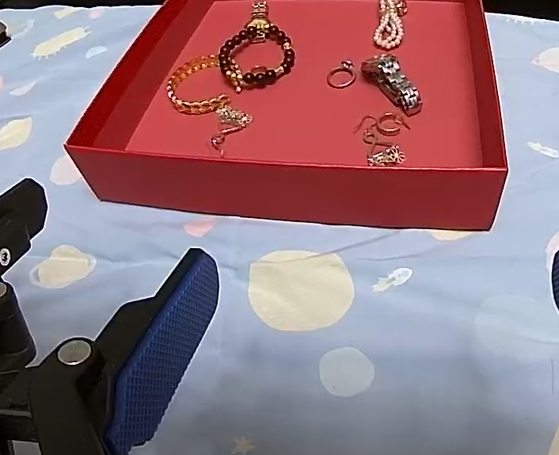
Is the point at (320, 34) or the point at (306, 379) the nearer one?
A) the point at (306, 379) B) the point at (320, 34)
A)
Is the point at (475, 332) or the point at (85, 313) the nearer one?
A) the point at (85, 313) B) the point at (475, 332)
B)
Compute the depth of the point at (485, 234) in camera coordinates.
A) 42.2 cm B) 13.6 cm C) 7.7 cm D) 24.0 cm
D)
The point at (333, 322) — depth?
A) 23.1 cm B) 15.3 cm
A)
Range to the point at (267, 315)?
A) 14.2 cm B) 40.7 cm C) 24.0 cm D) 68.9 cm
C)
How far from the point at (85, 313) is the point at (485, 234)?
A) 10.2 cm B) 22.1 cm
B)
